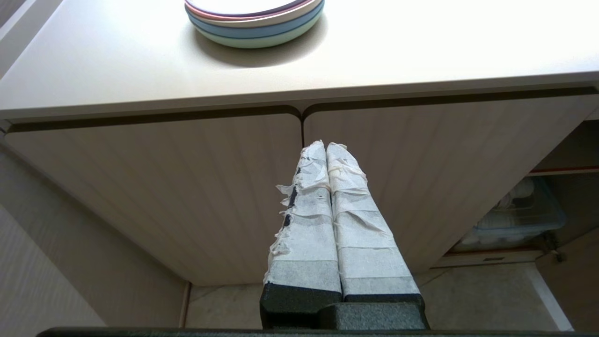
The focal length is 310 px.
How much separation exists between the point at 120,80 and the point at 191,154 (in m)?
0.136

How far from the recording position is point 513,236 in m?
0.981

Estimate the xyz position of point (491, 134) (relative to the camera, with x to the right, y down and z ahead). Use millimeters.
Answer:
(290, -58, 458)

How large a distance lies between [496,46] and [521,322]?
104.8 centimetres

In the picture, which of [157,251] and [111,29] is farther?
[157,251]

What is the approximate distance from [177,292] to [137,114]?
85.3cm

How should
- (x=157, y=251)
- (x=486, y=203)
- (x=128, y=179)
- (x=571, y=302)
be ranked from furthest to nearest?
(x=571, y=302) > (x=157, y=251) > (x=486, y=203) > (x=128, y=179)

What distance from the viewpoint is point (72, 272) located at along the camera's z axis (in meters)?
0.626

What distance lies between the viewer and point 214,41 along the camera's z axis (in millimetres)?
442

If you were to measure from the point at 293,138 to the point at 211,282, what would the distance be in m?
0.848

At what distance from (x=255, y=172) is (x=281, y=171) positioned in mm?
43

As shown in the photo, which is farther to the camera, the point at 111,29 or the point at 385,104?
the point at 111,29

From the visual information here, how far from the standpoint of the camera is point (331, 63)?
400 mm

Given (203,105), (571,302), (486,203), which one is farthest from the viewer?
(571,302)

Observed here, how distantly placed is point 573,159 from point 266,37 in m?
0.899

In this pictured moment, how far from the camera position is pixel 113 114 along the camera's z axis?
1.324 feet

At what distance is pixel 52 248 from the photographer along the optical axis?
1.908ft

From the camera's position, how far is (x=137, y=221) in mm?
658

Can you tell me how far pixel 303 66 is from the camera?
400mm

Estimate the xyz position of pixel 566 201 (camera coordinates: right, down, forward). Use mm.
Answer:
(816, 88, 919)

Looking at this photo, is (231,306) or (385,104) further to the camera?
(231,306)

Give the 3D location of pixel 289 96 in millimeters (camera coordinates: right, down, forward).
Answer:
(-13, -95, 381)

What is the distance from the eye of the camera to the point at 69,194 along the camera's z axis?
613 millimetres
